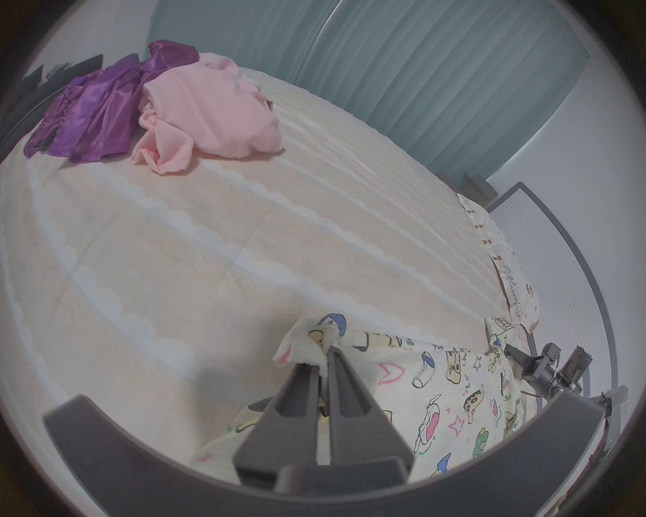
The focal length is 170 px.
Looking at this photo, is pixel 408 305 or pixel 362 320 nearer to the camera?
pixel 362 320

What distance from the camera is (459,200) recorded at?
77.8cm

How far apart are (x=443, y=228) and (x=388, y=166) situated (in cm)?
21.9

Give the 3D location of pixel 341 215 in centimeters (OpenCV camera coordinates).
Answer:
(2.2, -4.9, 19.7)

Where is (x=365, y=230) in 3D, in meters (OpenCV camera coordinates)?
(0.053, -0.034, 0.204)

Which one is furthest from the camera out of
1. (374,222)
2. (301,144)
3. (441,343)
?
(301,144)

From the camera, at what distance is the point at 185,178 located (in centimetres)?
12.9

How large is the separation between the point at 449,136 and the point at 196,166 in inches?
61.09

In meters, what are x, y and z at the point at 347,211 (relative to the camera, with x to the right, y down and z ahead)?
(0.032, -0.057, 0.207)

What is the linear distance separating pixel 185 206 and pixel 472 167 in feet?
5.99

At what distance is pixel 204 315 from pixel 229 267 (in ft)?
0.12

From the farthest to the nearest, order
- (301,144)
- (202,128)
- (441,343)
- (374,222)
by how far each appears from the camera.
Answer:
(301,144) → (374,222) → (441,343) → (202,128)

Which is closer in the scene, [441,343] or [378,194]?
[441,343]

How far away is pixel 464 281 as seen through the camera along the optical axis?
28.0 centimetres

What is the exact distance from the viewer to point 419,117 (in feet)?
2.91

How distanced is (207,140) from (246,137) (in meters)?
0.04

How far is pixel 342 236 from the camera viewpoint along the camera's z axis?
179 millimetres

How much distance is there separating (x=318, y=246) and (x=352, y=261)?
36mm

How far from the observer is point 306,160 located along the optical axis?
0.776ft

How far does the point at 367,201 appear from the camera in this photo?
247 mm

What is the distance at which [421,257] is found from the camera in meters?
0.23

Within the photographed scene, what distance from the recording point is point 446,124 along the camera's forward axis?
0.87 m

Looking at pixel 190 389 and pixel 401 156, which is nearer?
pixel 190 389
